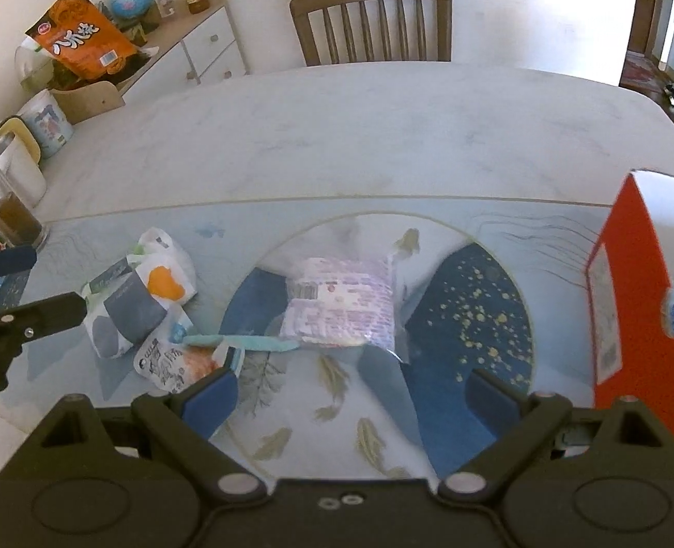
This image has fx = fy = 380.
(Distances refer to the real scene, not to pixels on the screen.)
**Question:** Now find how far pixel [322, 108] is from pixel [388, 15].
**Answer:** Around 73.5 centimetres.

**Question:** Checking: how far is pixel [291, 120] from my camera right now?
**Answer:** About 46.8 centimetres.

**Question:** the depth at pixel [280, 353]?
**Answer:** 28.6 centimetres, roughly.

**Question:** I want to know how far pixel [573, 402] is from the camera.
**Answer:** Maybe 22.2 centimetres.

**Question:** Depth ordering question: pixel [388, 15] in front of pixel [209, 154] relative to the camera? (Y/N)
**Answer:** N.

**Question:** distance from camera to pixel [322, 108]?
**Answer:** Maybe 47.1 centimetres.

